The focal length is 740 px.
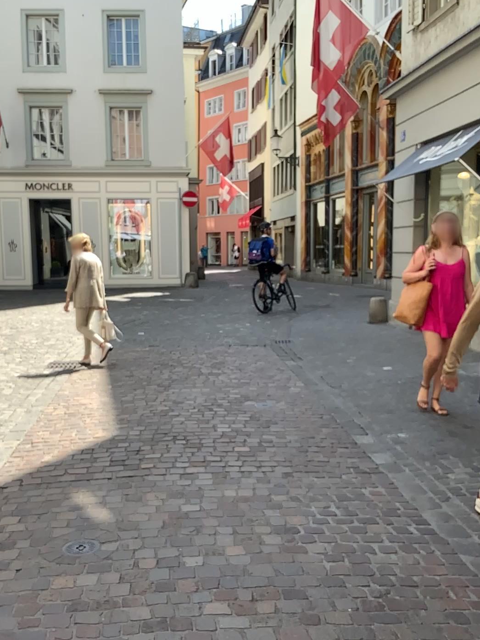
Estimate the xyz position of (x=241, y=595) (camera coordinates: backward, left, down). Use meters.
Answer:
(-3.07, -0.01, 1.16)

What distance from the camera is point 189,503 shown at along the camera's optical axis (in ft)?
13.6

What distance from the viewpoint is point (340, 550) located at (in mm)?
3546

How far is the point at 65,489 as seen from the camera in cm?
439

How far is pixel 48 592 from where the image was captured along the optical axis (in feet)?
10.2

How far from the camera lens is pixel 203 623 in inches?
112

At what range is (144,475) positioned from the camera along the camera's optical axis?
4.64m

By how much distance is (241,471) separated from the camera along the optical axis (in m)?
4.70

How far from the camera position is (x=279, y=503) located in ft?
13.7

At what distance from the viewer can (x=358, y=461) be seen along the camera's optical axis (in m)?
4.94
